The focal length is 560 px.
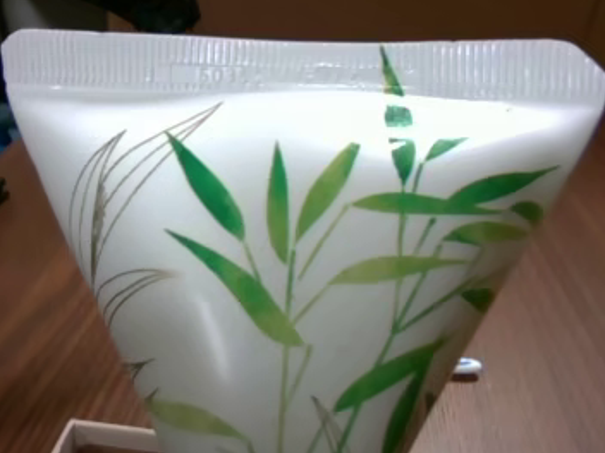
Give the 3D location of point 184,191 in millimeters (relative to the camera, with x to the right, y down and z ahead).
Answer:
(-13, -4, 61)

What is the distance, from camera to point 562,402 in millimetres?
344

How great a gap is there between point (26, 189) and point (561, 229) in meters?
0.50

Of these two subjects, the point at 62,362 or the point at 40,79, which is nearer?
the point at 40,79

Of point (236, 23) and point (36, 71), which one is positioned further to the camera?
point (236, 23)

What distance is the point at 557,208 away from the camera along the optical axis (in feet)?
1.75

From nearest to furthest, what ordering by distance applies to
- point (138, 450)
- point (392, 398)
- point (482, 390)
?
1. point (392, 398)
2. point (138, 450)
3. point (482, 390)

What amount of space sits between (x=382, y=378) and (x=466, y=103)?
0.108ft

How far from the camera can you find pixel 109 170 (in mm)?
63

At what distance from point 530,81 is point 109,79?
0.05 meters

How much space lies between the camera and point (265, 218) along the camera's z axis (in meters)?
0.06

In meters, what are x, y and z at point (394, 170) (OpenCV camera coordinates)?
(0.010, -0.006, 0.061)

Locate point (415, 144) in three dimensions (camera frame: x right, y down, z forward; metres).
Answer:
(0.012, -0.009, 0.061)

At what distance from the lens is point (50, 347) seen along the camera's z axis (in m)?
0.36

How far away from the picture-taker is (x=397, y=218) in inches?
2.37

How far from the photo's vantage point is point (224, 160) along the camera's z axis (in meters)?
0.06

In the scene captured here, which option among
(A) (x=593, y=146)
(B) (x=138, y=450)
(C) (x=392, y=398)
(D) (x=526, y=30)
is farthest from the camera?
(D) (x=526, y=30)

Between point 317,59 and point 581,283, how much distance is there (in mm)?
437

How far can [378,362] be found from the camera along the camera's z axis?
0.06m

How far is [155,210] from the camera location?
0.06m

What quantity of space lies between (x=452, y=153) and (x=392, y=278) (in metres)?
0.01

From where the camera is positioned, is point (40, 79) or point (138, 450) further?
point (138, 450)

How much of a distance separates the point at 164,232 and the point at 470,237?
34mm
